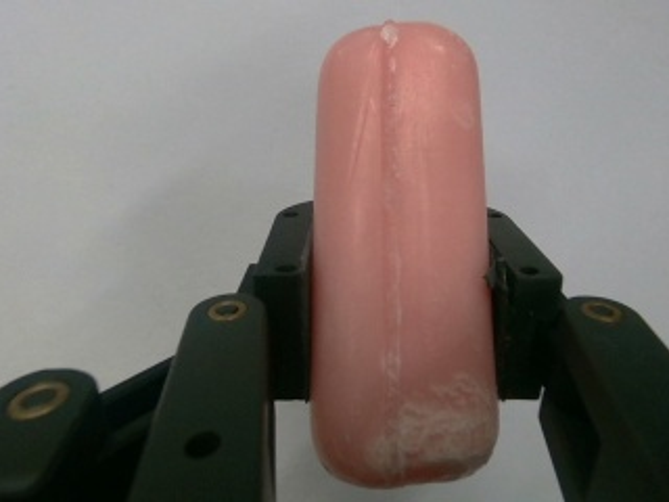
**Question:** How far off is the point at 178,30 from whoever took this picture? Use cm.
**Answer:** 19.9 cm

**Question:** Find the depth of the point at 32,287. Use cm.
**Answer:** 16.6 cm

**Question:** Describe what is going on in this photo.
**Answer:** A dark gripper is holding a pink, rounded bar that looks like soap between its two fingers. The bar has a seam running along it and whitish scuffs near its lower end. The background is a plain, pale grey surface.

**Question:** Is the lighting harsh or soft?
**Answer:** Soft and fairly even.

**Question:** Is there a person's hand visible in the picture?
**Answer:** No, there isn't one.

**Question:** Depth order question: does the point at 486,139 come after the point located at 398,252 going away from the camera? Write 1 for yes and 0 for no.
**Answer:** 1

